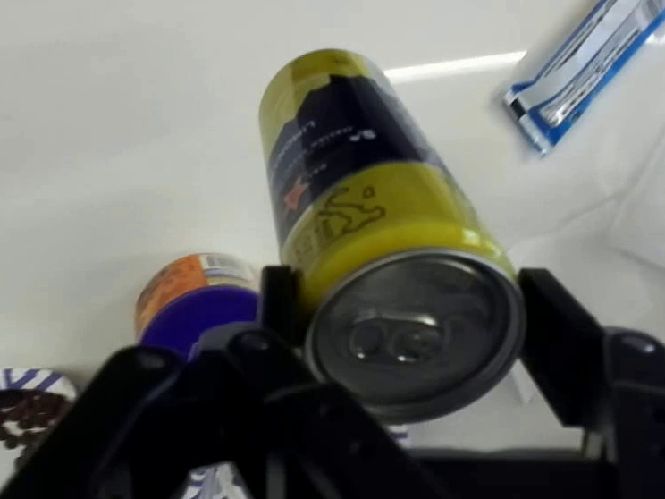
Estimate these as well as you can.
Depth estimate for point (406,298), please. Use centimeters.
15.2 centimeters.
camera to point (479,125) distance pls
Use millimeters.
418 millimeters.
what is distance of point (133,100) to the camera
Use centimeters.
34.9 centimeters.
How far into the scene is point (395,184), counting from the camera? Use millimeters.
160 millimeters.
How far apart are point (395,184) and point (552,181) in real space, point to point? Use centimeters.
31.7 centimeters.
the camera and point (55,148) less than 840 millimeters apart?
Yes.
